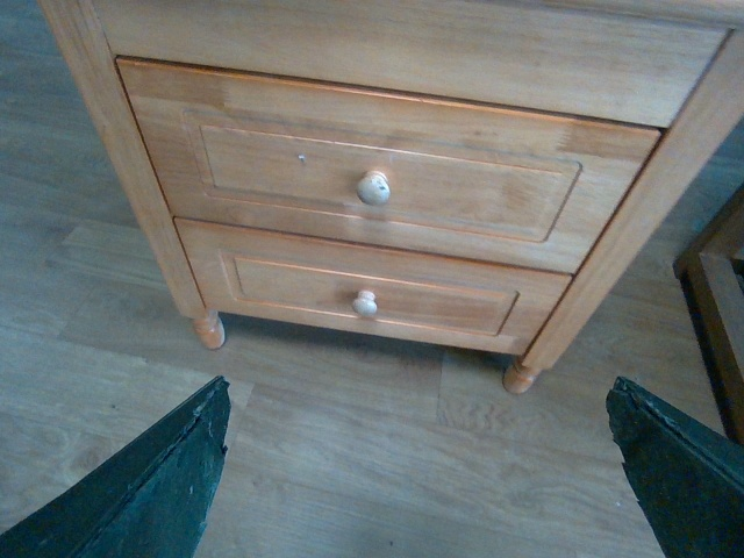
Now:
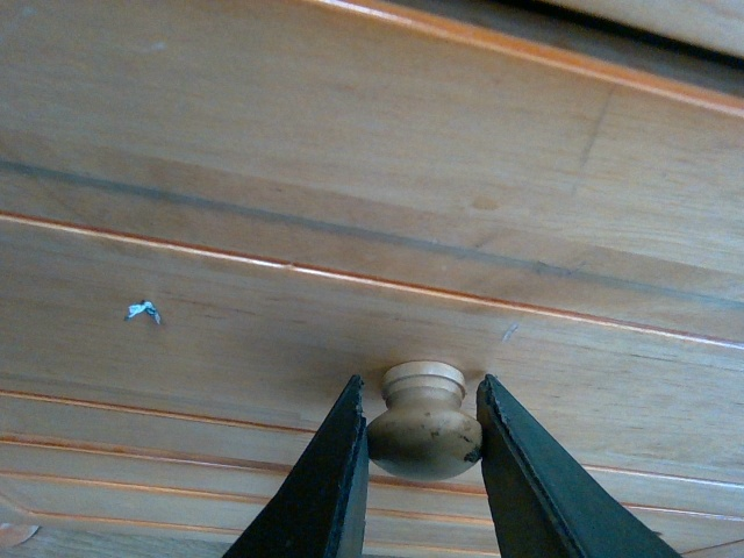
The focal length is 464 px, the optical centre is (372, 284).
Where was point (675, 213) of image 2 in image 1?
[408, 120]
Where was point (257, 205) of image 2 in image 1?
[326, 126]
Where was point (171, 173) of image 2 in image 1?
[310, 120]
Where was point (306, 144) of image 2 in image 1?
[334, 112]
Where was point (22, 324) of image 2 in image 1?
[271, 166]
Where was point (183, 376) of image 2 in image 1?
[308, 183]
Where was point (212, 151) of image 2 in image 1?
[318, 115]
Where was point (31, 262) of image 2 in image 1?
[279, 145]
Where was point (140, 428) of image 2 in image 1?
[292, 214]
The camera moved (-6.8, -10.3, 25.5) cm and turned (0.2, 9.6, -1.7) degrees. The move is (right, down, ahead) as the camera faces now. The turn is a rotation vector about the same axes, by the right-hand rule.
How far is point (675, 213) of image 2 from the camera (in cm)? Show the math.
In image 1: (408, 120)
Lens distortion: small
Corrected for the turn = (408, 120) rotated by (-0.2, -9.6, 1.7) degrees = (335, 122)
Parallax in x = 335 - 675 = -340 px
Pixels from centre = 335 - 372 = -37 px
Depth = (focal length · move right - pixels from centre · move ahead) / parallax = (464 · (-6.8) - (-37) · 25.5) / (-340) = (-3155.2 - (-943.5)) / (-340) = -2211.7 / (-340) = 6.5 cm
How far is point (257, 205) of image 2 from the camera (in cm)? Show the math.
In image 1: (326, 126)
Lens distortion: small
Corrected for the turn = (326, 126) rotated by (-0.2, -9.6, 1.7) degrees = (250, 120)
Parallax in y = 120 - 205 = -85 px
Pixels from centre = 120 - 284 = -164 px
Depth = (focal length · move down - pixels from centre · move ahead) / parallax = (464 · (-10.3) - (-164) · 25.5) / (-85) = (-4779.2 - (-4182)) / (-85) = -597.2 / (-85) = 7.0 cm
